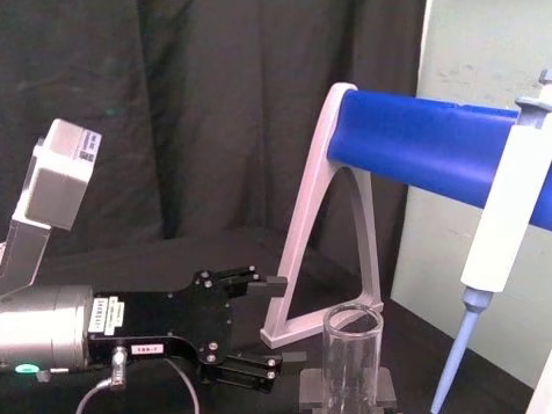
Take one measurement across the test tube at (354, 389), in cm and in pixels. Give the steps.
Actual size ≈ 1.6 cm
Edges: (322, 388), (376, 390)
Apparent size = √((376 - 322)² + (390 - 388)²) = 54 px
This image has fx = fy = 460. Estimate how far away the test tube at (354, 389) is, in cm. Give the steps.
Distance from the camera = focal length × actual size / apparent size = 460 × 1.6 / 54 = 13.6 cm
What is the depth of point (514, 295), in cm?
81.1
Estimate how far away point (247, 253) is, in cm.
75.5
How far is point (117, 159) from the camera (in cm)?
68.9
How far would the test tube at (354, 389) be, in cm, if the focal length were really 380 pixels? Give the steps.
Distance from the camera = focal length × actual size / apparent size = 380 × 1.6 / 54 = 11.3 cm
